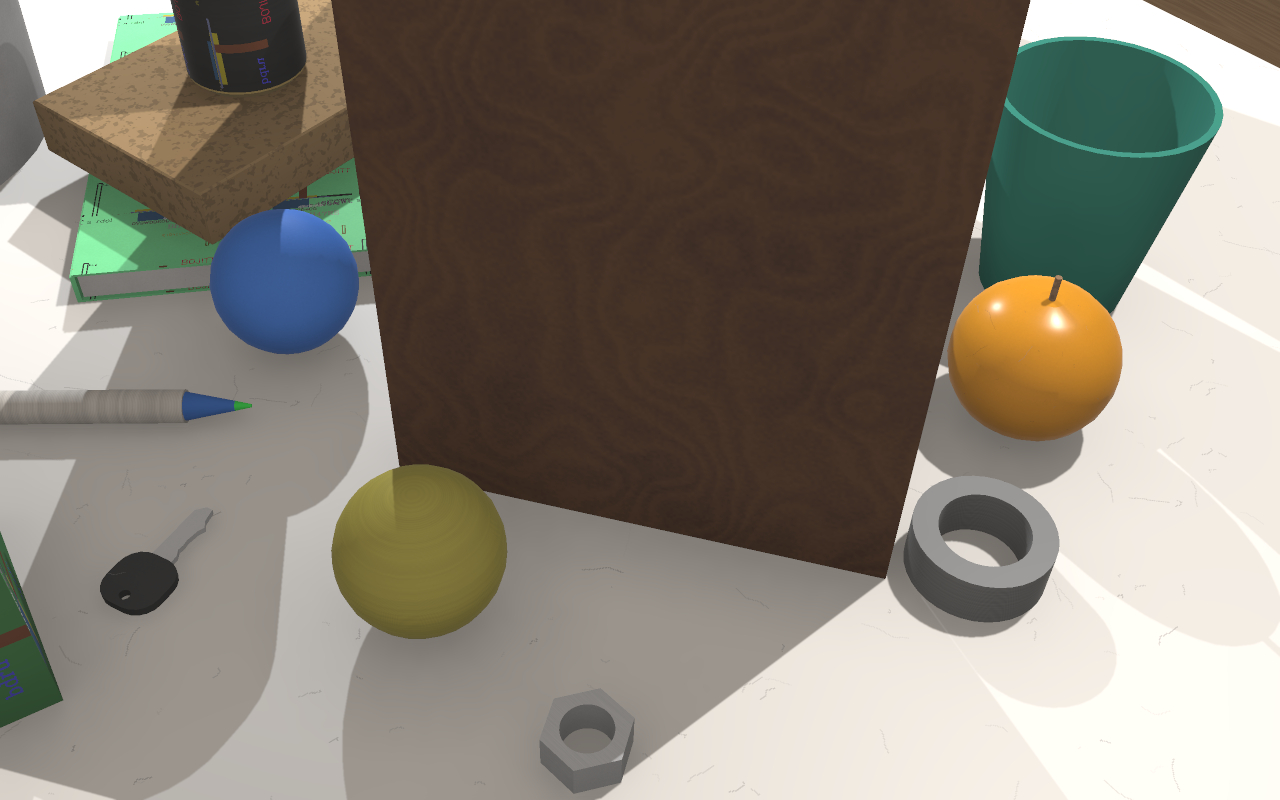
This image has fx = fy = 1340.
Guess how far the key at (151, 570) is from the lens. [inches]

18.0in

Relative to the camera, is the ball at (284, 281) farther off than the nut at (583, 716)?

yep

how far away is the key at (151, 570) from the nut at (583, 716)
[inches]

6.3in

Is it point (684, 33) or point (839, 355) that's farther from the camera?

point (839, 355)

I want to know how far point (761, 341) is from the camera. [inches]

16.0in

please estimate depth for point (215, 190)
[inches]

21.7in

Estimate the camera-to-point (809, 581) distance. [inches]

18.3in

